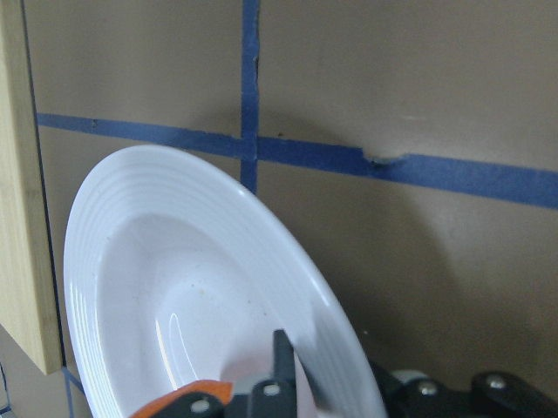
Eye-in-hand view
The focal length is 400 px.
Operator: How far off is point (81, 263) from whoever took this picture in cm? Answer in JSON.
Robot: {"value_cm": 21.7}
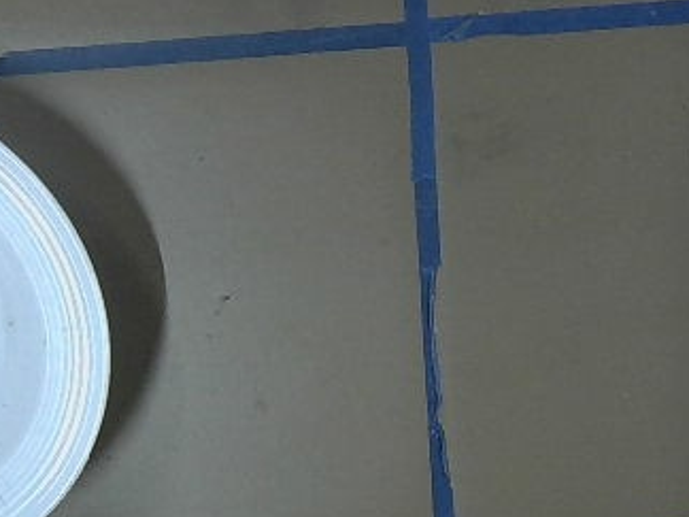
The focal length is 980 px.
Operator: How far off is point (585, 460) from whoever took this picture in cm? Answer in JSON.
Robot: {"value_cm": 45.2}
